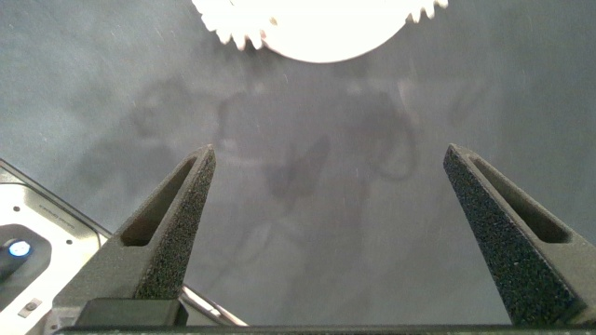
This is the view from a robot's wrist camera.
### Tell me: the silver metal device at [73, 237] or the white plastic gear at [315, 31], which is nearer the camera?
The white plastic gear

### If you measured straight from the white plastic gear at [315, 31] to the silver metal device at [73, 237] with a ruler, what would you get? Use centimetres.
Approx. 35 cm

